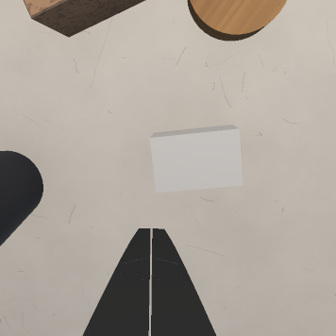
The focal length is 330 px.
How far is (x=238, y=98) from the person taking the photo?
19.4cm

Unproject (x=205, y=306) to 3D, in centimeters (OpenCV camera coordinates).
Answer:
(2.5, 9.2, 22.5)

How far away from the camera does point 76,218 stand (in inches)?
8.50

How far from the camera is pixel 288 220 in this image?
20.9 centimetres

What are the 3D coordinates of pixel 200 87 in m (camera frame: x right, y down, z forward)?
(0.019, -0.048, 0.194)

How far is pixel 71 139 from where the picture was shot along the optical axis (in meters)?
0.204

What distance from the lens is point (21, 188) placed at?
0.586 feet

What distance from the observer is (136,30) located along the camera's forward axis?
18.9 centimetres

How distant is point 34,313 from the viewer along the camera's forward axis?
0.233 metres

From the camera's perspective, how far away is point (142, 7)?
0.609ft

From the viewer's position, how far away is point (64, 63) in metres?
0.195
